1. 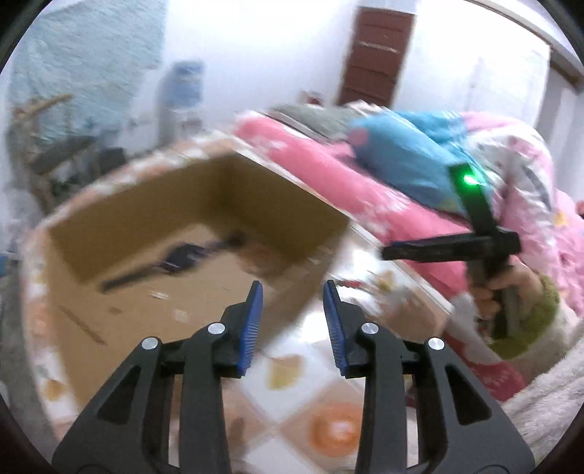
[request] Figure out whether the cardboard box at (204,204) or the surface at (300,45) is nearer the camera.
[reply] cardboard box at (204,204)
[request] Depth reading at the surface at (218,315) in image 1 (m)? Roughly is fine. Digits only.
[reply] 0.24
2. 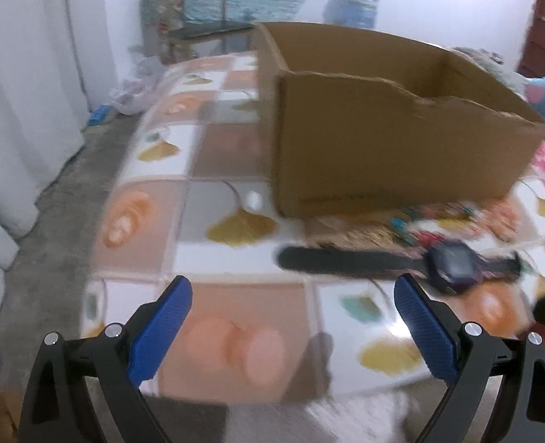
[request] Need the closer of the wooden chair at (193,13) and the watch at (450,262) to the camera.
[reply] watch
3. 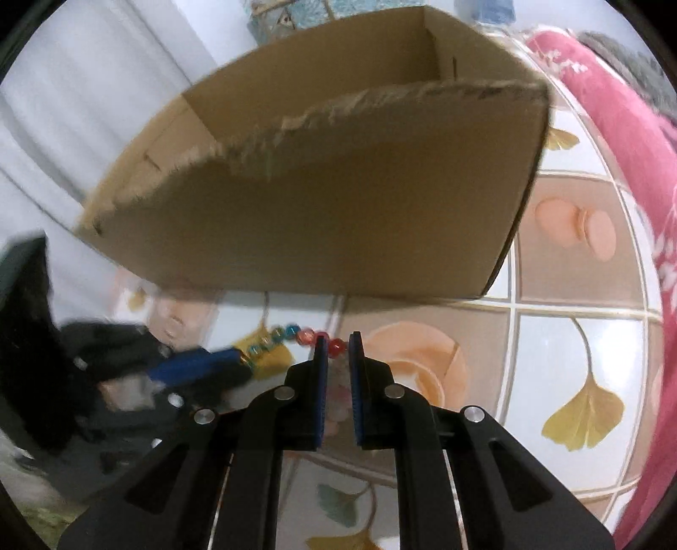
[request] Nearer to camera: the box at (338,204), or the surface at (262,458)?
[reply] surface at (262,458)
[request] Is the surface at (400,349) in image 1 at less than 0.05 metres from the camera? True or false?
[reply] false
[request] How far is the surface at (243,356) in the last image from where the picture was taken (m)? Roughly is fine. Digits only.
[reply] 0.15
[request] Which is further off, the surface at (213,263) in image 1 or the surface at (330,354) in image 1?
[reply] surface at (213,263) in image 1
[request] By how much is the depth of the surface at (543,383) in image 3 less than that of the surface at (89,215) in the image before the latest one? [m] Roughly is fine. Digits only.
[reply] 0.68
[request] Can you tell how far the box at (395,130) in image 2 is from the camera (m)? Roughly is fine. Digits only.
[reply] 0.14
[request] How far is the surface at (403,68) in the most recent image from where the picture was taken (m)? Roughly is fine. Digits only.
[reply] 0.18
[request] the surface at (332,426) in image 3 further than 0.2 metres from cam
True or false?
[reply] false
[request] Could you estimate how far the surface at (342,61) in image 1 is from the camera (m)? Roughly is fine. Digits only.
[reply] 2.21
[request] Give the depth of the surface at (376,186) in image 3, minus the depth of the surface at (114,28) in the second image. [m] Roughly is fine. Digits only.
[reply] -0.85
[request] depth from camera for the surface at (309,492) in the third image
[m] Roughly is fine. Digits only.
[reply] 0.11
